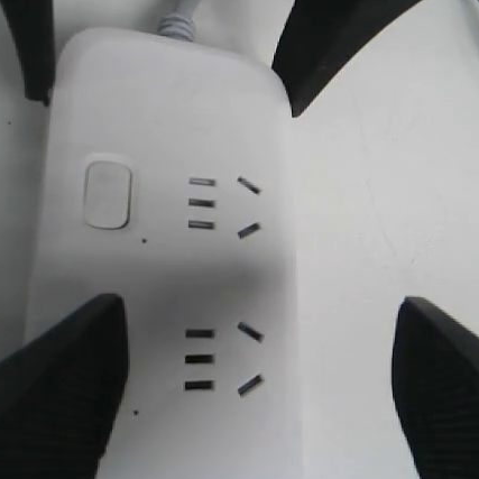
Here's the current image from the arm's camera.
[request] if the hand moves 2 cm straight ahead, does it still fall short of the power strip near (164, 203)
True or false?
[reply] True.
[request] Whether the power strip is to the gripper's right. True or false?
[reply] False.
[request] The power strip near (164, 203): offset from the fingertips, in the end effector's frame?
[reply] Left: 2.6 cm / up: 2.3 cm / forward: 4.0 cm.
